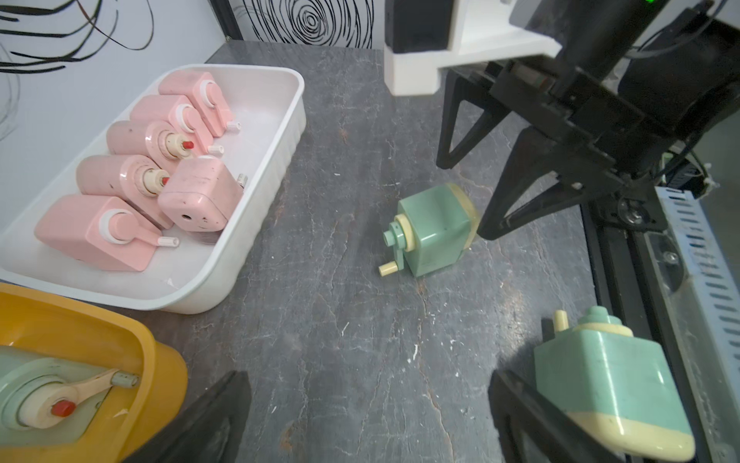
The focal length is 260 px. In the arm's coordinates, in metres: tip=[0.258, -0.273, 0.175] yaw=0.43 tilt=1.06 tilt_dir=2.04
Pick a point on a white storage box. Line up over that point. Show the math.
White storage box: at (188, 286)
Where the gripper would land: (380, 402)
Gap right in the picture ≈ -0.162 m
Gap up in the picture ≈ 0.079 m
Picture right, in the arm's axes = (cos(yaw), sin(yaw)) = (cos(0.43), sin(0.43)) = (0.909, 0.417)
Picture up, in the arm's axes = (-sin(yaw), cos(yaw)) = (-0.417, 0.909)
Move = gap right × picture right + gap up × picture up = -0.162 × (0.909, 0.417) + 0.079 × (-0.417, 0.909) = (-0.180, 0.004) m
Target = tip + move = (0.258, -0.273) + (-0.180, 0.004) = (0.078, -0.269) m
Distance to move = √((-0.180)² + 0.004²) = 0.180 m
Lined up before moving (within 0.02 m)? 0.180 ≥ 0.02, so no
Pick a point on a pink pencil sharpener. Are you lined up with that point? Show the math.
Pink pencil sharpener: at (96, 228)
Where the gripper would land: (380, 402)
Gap right in the picture ≈ -0.277 m
Gap up in the picture ≈ 0.137 m
Picture right, in the arm's axes = (cos(yaw), sin(yaw)) = (cos(0.43), sin(0.43)) = (0.909, 0.417)
Picture up, in the arm's axes = (-sin(yaw), cos(yaw)) = (-0.417, 0.909)
Move = gap right × picture right + gap up × picture up = -0.277 × (0.909, 0.417) + 0.137 × (-0.417, 0.909) = (-0.309, 0.009) m
Target = tip + move = (0.258, -0.273) + (-0.309, 0.009) = (-0.051, -0.264) m
Distance to move = √((-0.309)² + 0.009²) = 0.309 m
Lined up (within 0.02 m)? 0.309 ≥ 0.02, so no
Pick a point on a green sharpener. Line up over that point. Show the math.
Green sharpener: at (430, 232)
Where the gripper would land: (380, 402)
Gap right in the picture ≈ 0.051 m
Gap up in the picture ≈ 0.118 m
Picture right, in the arm's axes = (cos(yaw), sin(yaw)) = (cos(0.43), sin(0.43)) = (0.909, 0.417)
Picture up, in the arm's axes = (-sin(yaw), cos(yaw)) = (-0.417, 0.909)
Move = gap right × picture right + gap up × picture up = 0.051 × (0.909, 0.417) + 0.118 × (-0.417, 0.909) = (-0.003, 0.129) m
Target = tip + move = (0.258, -0.273) + (-0.003, 0.129) = (0.255, -0.144) m
Distance to move = √((-0.003)² + 0.129²) = 0.129 m
Lined up before moving (within 0.02 m)? 0.129 ≥ 0.02, so no
